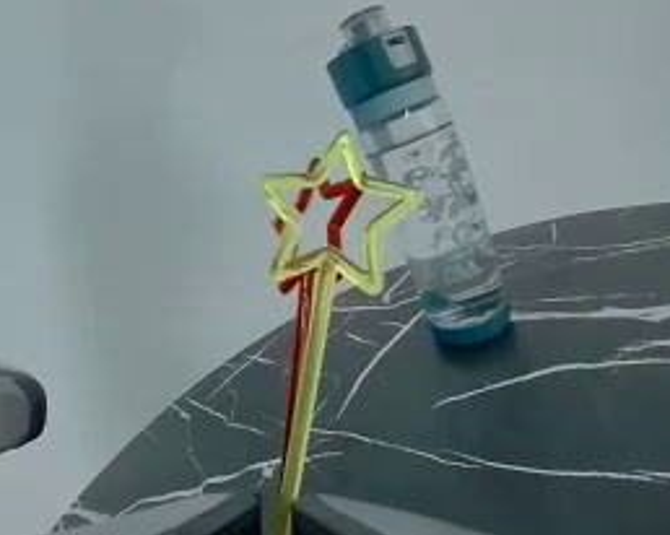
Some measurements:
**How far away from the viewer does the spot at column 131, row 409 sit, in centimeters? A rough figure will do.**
68

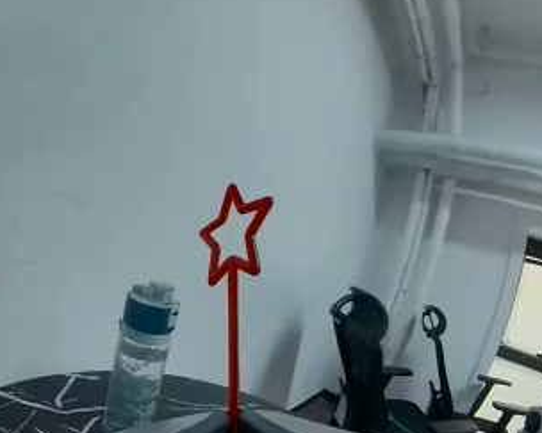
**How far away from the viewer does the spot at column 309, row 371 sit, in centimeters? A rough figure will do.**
163

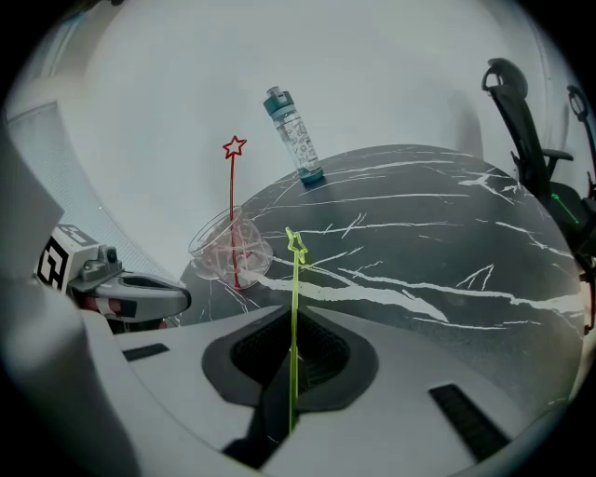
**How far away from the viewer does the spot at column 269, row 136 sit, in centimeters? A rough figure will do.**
56

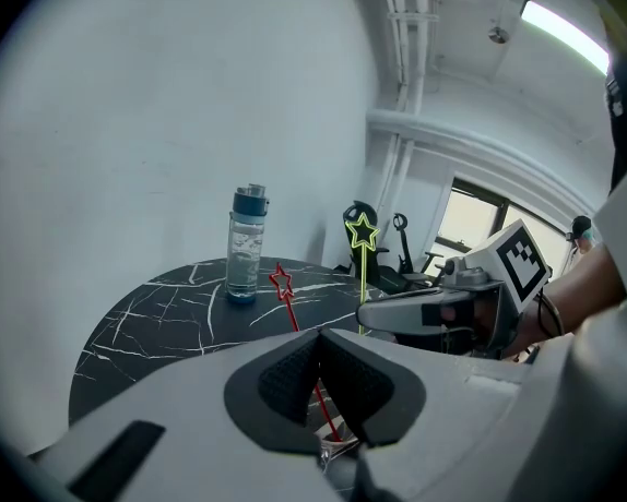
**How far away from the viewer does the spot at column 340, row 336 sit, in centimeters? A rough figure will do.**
10

